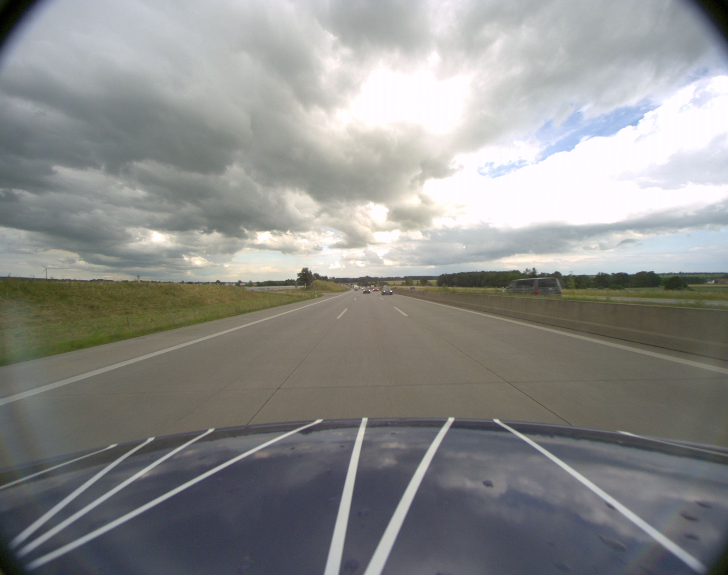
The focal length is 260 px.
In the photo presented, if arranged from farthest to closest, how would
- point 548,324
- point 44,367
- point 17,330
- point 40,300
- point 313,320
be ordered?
point 40,300 > point 17,330 > point 313,320 > point 548,324 > point 44,367

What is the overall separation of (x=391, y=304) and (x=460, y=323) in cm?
1207

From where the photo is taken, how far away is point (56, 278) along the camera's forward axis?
27.9 meters

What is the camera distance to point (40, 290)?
84.0 feet

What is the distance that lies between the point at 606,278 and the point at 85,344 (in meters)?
22.3

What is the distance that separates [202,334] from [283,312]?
8449 mm

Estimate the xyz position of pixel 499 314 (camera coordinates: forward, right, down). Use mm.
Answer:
(12392, 6499, 1178)

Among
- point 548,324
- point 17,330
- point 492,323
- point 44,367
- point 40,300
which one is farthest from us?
point 40,300

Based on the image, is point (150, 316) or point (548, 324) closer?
point (548, 324)

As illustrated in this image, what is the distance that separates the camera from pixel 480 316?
42.2 ft

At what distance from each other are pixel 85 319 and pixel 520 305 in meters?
36.1

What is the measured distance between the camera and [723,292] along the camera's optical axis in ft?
69.2

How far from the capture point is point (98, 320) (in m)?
24.3

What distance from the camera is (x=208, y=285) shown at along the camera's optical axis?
184ft

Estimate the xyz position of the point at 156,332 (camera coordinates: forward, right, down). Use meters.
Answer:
(10.48, -8.55, 1.73)

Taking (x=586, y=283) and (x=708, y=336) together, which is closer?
(x=708, y=336)

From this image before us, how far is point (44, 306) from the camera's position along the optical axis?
23.2 metres

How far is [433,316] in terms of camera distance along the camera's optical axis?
13.1 metres

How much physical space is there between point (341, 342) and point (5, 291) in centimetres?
3523

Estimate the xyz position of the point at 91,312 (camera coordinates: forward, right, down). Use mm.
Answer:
(25841, -27647, 2277)

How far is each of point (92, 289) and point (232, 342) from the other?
36.6 metres

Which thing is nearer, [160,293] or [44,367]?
[44,367]

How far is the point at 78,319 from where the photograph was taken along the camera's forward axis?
23907mm
